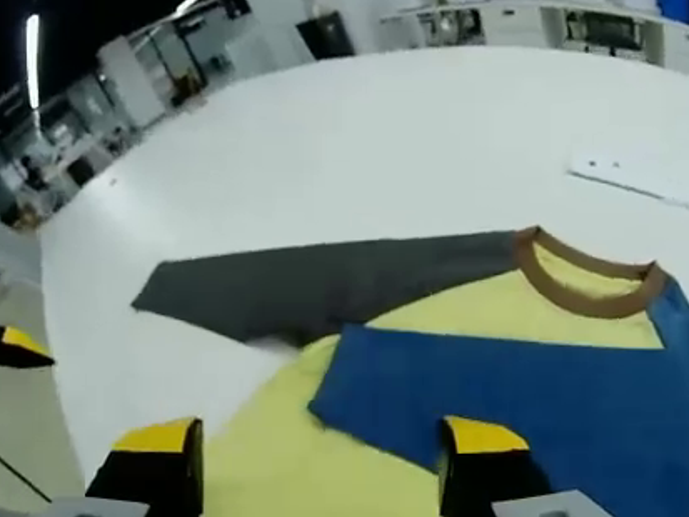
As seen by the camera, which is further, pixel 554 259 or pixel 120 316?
pixel 120 316

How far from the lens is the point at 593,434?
0.159m

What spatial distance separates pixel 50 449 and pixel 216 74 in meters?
5.968

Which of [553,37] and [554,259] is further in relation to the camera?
[553,37]

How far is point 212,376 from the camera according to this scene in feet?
0.964

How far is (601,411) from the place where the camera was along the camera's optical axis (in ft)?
0.545

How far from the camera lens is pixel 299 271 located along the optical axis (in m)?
0.361

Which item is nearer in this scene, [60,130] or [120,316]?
[120,316]

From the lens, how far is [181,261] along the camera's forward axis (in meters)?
0.457

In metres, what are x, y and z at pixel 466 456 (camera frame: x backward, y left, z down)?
(-0.080, -0.034, 0.052)

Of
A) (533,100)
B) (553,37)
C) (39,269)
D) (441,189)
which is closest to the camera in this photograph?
(441,189)

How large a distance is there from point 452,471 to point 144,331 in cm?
40.2

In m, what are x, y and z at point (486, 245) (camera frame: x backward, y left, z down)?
(-0.303, -0.128, -0.012)

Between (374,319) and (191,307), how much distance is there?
0.717ft

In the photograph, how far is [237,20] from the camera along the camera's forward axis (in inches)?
112.95

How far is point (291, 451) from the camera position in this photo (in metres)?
0.221

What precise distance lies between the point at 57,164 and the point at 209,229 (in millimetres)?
5612

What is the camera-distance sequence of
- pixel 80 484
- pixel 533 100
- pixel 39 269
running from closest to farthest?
pixel 80 484, pixel 533 100, pixel 39 269

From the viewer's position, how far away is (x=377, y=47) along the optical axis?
247.7cm

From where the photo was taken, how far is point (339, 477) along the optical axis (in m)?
0.198

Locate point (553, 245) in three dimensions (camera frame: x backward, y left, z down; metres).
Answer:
(-0.273, -0.184, -0.012)

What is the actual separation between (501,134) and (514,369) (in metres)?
0.353

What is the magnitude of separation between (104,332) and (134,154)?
3.778ft
